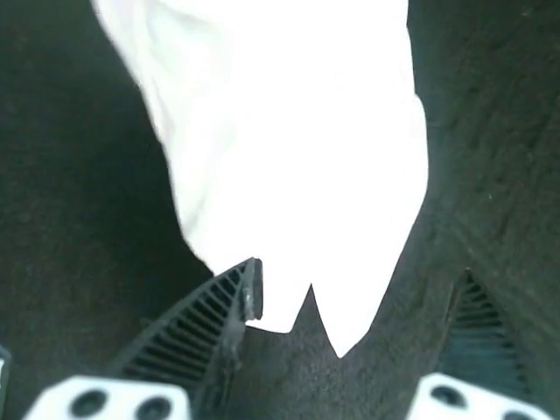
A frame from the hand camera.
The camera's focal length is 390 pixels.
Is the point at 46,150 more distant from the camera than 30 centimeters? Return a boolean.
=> False
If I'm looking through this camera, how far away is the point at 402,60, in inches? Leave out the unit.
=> 6.8
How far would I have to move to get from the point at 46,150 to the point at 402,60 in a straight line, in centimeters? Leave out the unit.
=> 16.5
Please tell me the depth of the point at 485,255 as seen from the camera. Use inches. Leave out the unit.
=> 7.8
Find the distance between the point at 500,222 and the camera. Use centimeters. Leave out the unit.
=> 19.4
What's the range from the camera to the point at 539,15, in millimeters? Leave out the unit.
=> 172
